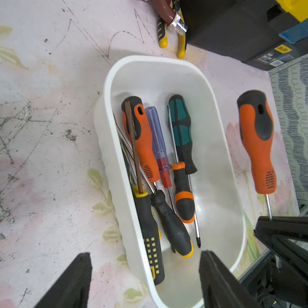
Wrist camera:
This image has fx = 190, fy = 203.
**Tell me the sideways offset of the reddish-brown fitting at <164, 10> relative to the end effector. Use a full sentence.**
With respect to the gripper tips, the lateral displacement of the reddish-brown fitting at <164, 10> is 1.2 in right.

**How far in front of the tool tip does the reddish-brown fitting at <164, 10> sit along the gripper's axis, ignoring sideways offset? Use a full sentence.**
The gripper's remaining advance to be level with the reddish-brown fitting at <164, 10> is 11.2 in.

